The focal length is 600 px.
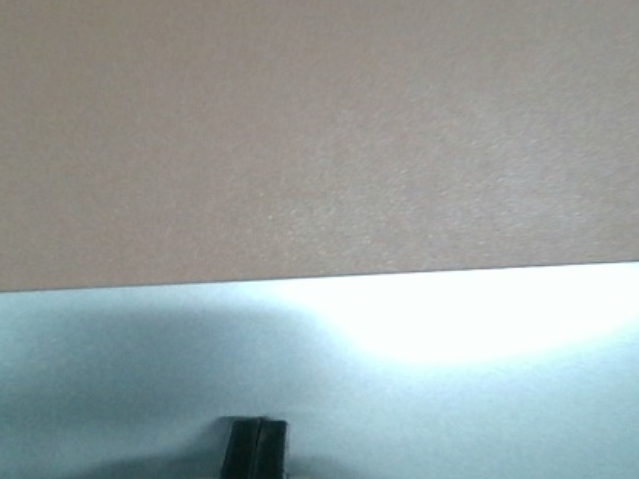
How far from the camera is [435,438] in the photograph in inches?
7.00

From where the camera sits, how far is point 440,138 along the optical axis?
0.623 ft

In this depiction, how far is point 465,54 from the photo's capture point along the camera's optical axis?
0.193m

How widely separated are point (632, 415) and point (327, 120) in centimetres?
13.1

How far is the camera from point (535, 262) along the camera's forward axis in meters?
0.190

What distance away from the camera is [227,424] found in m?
0.171

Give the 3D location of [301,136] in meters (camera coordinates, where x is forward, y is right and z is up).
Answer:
(0.185, -0.006, 0.032)

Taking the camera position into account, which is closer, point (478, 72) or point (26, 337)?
point (26, 337)

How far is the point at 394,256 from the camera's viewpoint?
0.186 meters

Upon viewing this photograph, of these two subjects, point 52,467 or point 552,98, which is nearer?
point 52,467

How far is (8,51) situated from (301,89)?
9.1 cm

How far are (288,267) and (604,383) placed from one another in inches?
4.07

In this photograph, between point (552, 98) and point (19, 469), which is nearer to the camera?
point (19, 469)

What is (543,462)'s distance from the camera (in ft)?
0.593

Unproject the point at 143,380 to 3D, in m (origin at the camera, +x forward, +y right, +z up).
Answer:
(0.170, -0.051, -0.041)

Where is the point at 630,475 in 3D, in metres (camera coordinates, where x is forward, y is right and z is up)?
(0.183, 0.095, -0.072)

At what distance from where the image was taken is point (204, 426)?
0.559 feet

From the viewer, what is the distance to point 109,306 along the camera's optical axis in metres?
0.170

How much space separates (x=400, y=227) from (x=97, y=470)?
0.375 feet

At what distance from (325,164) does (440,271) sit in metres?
0.049

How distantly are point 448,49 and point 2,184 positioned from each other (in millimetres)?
145
